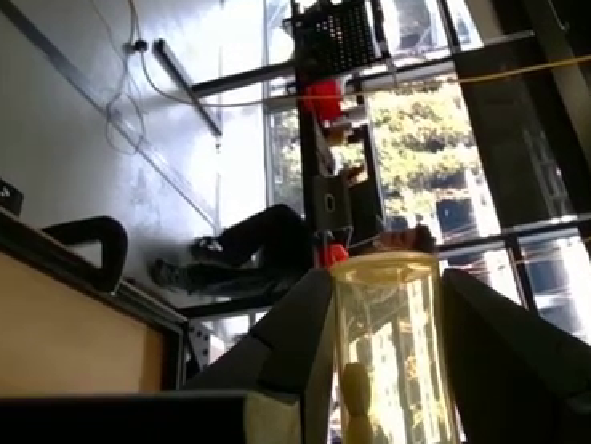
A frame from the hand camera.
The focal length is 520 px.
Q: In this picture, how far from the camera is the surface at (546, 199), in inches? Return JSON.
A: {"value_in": 98.1}
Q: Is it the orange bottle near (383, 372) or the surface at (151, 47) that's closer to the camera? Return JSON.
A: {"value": "orange bottle near (383, 372)"}
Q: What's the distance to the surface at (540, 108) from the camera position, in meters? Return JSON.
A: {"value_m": 2.638}
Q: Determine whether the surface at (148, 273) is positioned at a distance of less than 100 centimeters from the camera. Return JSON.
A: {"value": false}
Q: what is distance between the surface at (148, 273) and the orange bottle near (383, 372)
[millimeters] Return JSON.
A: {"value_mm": 1690}
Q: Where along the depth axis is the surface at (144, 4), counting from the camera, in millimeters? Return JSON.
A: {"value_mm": 2019}
